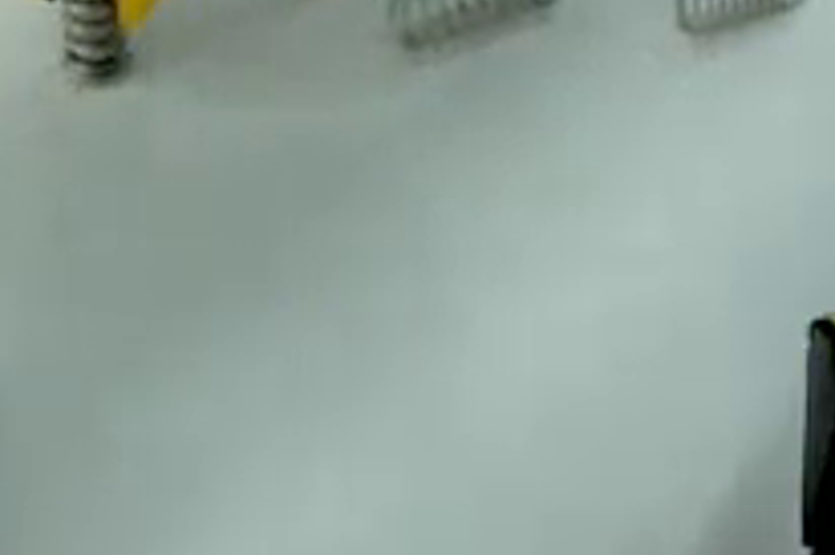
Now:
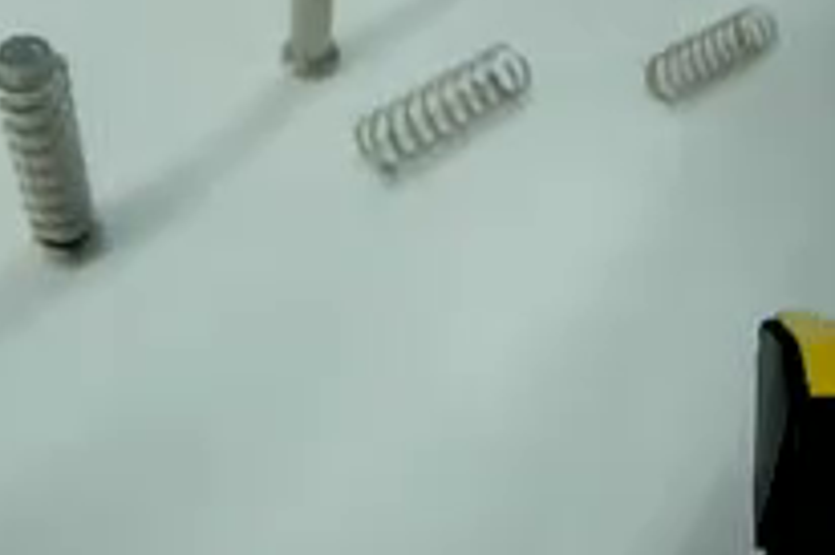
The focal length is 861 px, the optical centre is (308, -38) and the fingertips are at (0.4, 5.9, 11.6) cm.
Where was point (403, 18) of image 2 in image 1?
out of view
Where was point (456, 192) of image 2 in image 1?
[479, 77]
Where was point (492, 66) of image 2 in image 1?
out of view
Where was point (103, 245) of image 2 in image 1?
[132, 69]
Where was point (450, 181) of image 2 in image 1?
[476, 70]
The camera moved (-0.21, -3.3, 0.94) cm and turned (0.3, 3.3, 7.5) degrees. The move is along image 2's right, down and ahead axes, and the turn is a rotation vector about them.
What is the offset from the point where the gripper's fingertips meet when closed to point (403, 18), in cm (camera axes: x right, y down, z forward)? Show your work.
In image 1: out of view, so can't triangulate
Estimated depth ~ 27.2 cm
Right of the camera = (x - centre x) * depth / focal length = (403 - 308) * 27.2 / 861 = 3.0 cm
Down from the camera = (y - centre y) * depth / focal length = (18 - (-38)) * 27.2 / 861 = 1.8 cm
Offset = (right, down, depth) - fingertips = (3.0, 1.8, 27.2) - (0.4, 5.9, 11.6) = (2.6, -4.1, 15.6) cm
Is that point where the fingertips would close? no
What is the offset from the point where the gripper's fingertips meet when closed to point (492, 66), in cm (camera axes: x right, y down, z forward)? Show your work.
In image 1: out of view, so can't triangulate
Estimated depth ~ 23.7 cm
Right of the camera = (x - centre x) * depth / focal length = (492 - 308) * 23.7 / 861 = 5.1 cm
Down from the camera = (y - centre y) * depth / focal length = (66 - (-38)) * 23.7 / 861 = 2.9 cm
Offset = (right, down, depth) - fingertips = (5.1, 2.9, 23.7) - (0.4, 5.9, 11.6) = (4.7, -3.0, 12.1) cm
Is that point where the fingertips would close? no
